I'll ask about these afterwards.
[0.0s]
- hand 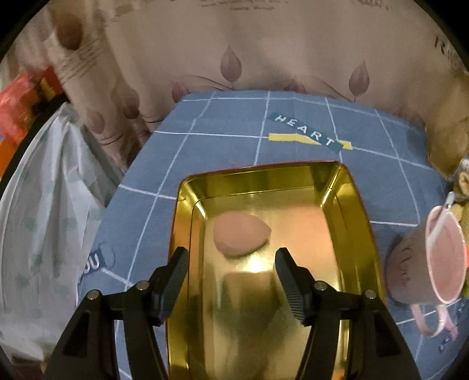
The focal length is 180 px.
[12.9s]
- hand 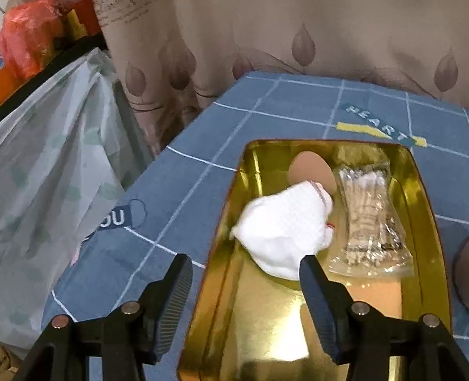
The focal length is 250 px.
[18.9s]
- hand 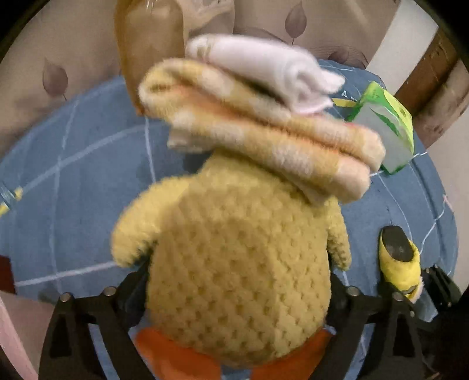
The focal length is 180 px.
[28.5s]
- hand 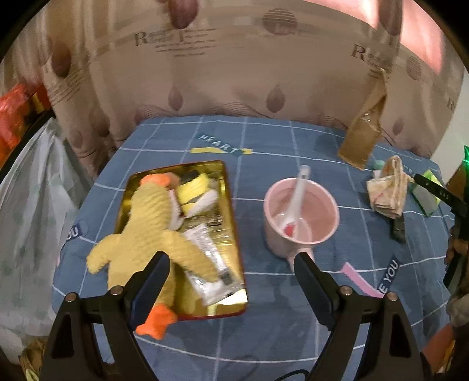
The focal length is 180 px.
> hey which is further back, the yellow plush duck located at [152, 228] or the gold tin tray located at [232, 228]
gold tin tray
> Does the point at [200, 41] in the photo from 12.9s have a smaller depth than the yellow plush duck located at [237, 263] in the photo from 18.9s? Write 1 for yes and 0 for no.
0
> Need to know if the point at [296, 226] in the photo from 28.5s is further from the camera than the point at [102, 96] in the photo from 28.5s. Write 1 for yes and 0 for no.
0
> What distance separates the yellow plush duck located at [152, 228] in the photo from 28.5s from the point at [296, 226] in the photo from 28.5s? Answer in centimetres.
19.5
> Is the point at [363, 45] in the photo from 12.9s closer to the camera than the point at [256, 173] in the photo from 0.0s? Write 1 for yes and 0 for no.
0
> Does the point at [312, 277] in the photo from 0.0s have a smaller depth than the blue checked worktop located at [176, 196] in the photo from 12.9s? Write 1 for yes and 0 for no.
1
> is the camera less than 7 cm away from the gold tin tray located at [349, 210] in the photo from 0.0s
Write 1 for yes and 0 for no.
0
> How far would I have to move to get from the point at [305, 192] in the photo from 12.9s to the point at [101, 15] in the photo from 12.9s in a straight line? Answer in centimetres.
52.1
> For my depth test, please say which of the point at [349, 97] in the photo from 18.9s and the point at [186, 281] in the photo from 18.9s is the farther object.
point at [349, 97] in the photo from 18.9s
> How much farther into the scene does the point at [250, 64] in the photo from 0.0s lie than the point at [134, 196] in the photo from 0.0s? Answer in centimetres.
5.7
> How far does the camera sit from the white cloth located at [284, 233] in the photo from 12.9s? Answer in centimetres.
19.3
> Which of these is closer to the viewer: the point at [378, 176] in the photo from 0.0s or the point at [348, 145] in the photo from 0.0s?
point at [378, 176] in the photo from 0.0s
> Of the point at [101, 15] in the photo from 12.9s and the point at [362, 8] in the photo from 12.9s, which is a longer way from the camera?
point at [101, 15] in the photo from 12.9s
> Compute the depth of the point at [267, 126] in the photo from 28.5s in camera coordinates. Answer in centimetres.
43.8
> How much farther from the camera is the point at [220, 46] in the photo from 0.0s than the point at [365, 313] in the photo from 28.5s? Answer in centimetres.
21.5
